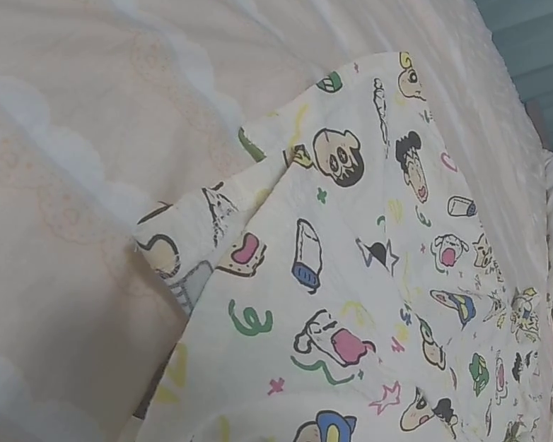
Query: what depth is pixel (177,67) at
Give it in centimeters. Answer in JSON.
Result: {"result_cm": 17.1}
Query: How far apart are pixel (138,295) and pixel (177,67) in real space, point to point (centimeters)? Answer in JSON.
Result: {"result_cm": 10.7}
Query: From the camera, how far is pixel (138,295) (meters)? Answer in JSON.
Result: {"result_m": 0.129}
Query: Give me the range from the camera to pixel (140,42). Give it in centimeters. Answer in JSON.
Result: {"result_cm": 16.0}
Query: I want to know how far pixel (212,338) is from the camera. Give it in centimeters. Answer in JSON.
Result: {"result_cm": 12.3}
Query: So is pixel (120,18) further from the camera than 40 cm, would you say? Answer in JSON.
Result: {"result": false}
